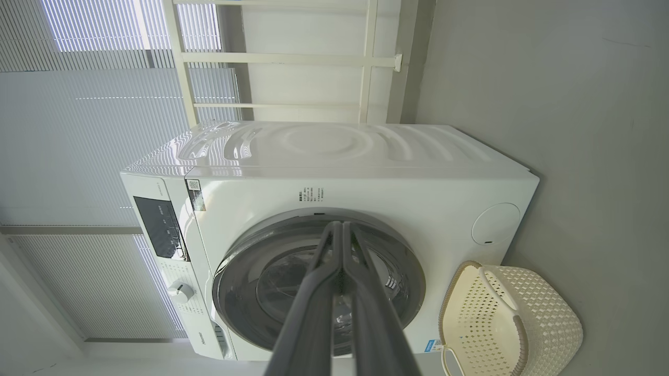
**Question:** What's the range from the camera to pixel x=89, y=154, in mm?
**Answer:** About 1290mm from the camera.

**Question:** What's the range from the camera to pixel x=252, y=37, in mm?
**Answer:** About 1037mm from the camera.

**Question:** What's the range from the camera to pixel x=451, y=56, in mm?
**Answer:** About 836mm from the camera.

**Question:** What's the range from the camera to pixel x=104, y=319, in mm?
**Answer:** About 1875mm from the camera.

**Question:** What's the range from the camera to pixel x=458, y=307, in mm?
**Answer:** About 608mm from the camera.

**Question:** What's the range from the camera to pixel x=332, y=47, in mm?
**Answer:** About 1065mm from the camera.

